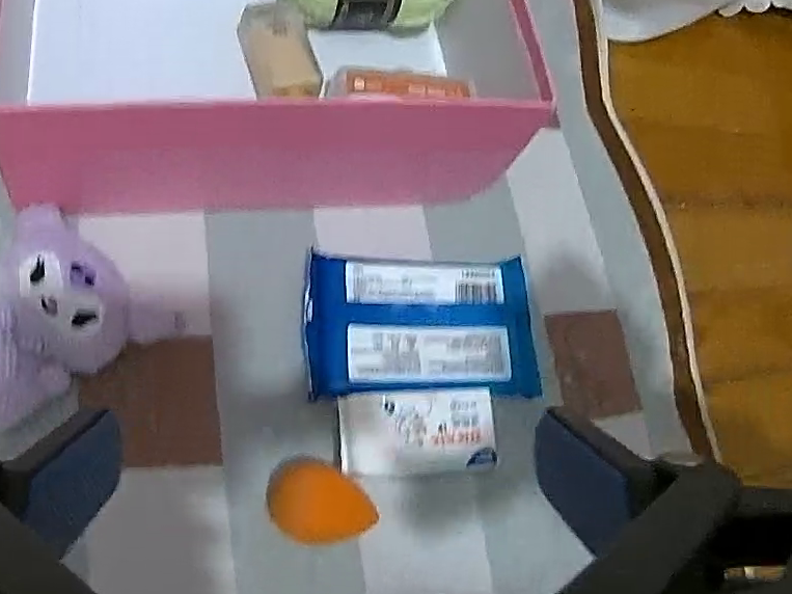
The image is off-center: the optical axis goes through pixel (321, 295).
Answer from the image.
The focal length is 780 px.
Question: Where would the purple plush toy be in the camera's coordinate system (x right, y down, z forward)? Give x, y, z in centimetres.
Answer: (-13.1, 3.6, 35.0)

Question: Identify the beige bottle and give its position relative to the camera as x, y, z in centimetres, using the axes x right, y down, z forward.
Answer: (-2.4, -10.1, 44.9)

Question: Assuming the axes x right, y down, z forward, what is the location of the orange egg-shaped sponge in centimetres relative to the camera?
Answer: (0.0, 12.2, 34.5)

